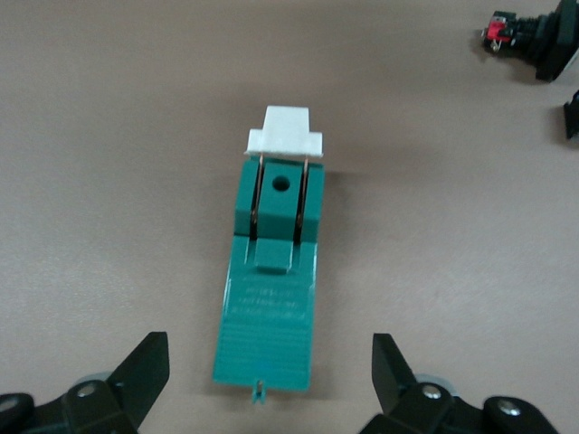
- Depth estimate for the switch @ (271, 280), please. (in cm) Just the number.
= 16.6
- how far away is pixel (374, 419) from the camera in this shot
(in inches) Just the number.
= 3.4
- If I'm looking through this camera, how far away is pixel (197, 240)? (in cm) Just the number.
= 20.5
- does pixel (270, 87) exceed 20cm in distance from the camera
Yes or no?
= Yes
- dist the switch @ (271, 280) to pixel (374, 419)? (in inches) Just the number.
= 3.5
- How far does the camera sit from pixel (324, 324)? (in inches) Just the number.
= 7.5
